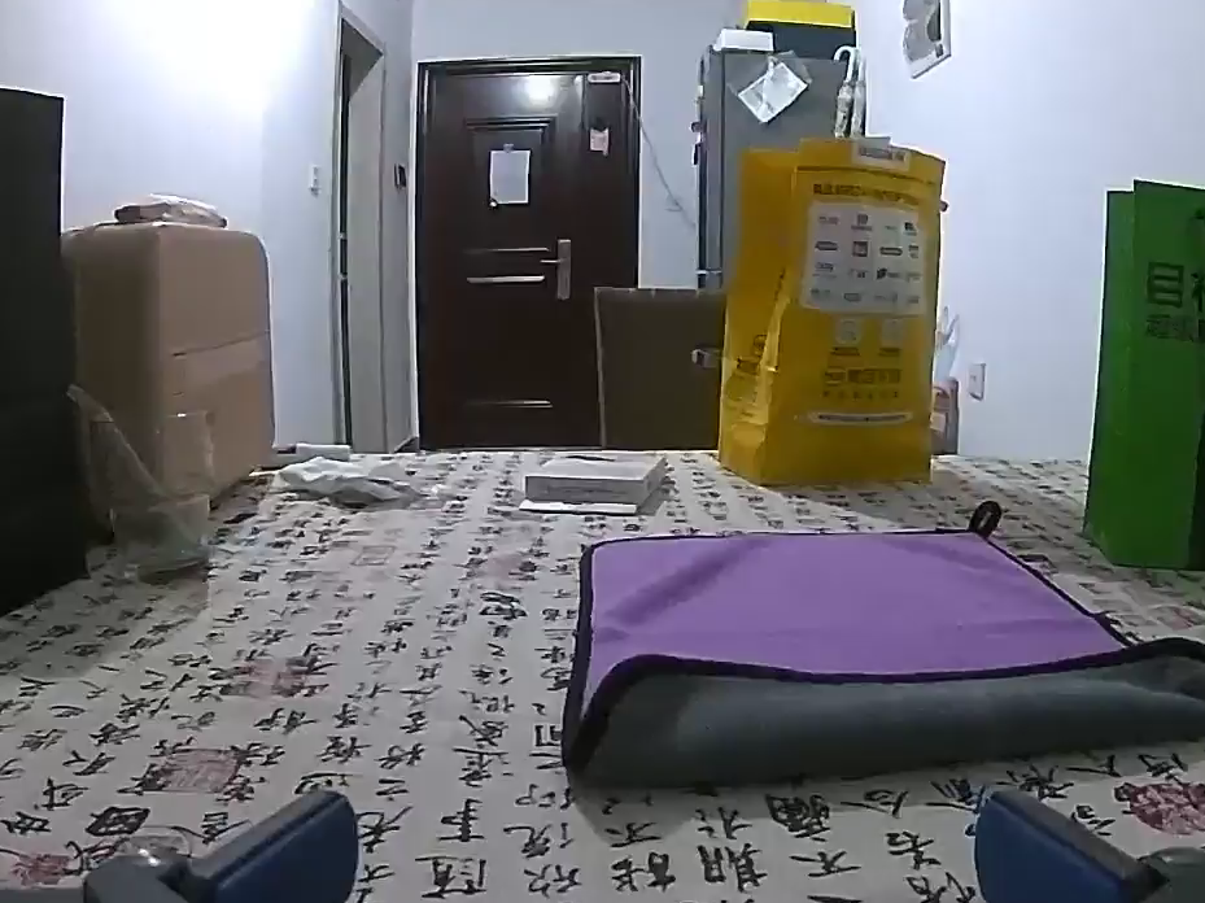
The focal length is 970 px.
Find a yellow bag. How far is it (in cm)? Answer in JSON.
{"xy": [838, 319], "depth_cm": 81.6}
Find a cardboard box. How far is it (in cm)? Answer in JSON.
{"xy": [177, 345], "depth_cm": 63.7}
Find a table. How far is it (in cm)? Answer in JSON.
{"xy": [287, 683], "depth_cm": 42.9}
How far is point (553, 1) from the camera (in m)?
4.569
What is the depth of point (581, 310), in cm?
500.1
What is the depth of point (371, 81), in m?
4.087
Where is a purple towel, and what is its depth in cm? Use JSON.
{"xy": [845, 605], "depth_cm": 54.4}
